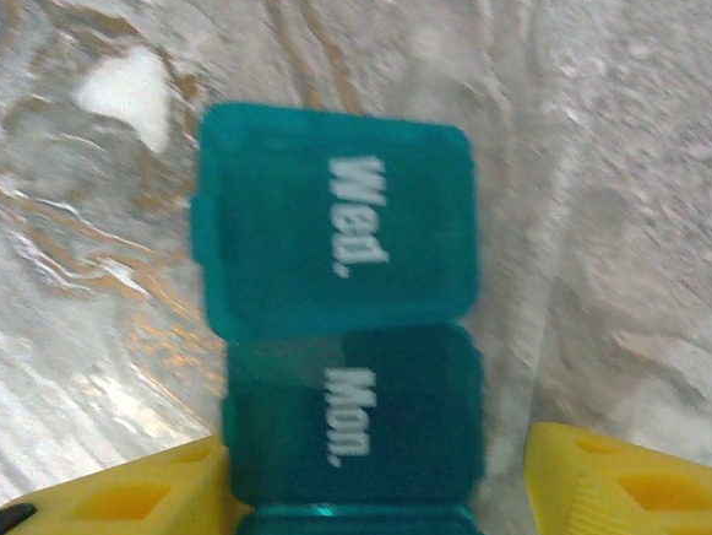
**Question:** Please check if the teal organiser located at <332, 220>'s width goes beyond 65 mm.
(A) Yes (B) No
**Answer:** B

**Question:** Work out how far the teal organiser located at <332, 220> is from the camera's viewpoint.
(A) 112 mm (B) 69 mm
**Answer:** B

